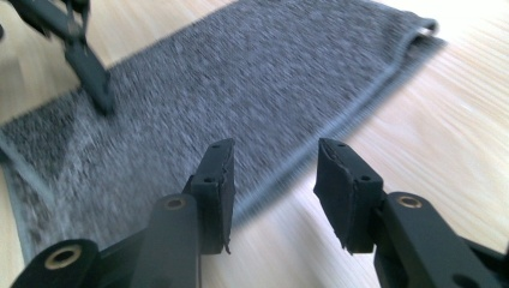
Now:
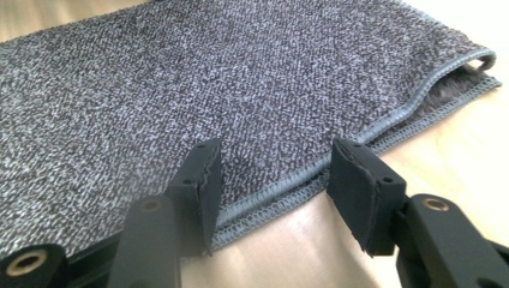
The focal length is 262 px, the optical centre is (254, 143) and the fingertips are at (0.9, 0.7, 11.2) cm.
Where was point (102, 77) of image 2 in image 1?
[163, 93]
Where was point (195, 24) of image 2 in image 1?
[220, 41]
